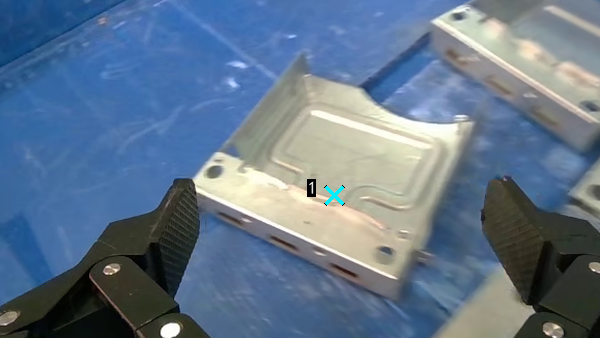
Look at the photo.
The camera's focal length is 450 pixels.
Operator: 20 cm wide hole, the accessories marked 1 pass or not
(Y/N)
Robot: Y
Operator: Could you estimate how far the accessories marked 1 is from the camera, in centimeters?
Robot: 22.4 cm
